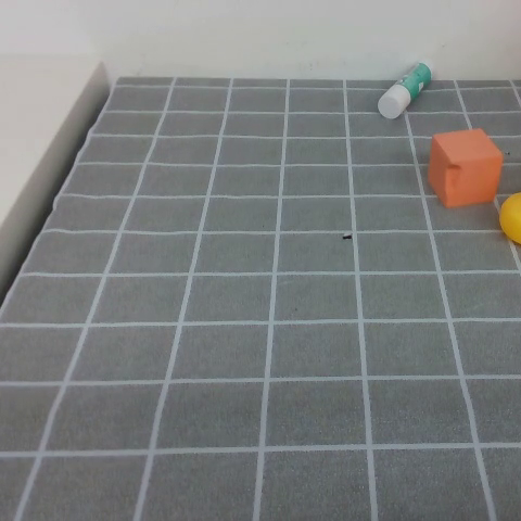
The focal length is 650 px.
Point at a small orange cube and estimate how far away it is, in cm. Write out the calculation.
Location: (467, 162)
Edges: (427, 172), (502, 163)
Size in pixels = sqrt((502 - 427)^2 + (172 - 163)^2) = 76 px
Physical size: about 5.3 cm
Distance from the camera = focal length * physical size / size in pixels = 650 * 5.3 / 76 = 45.3 cm
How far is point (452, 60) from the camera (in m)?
0.580
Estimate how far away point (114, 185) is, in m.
0.466
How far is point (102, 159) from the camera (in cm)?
49.1
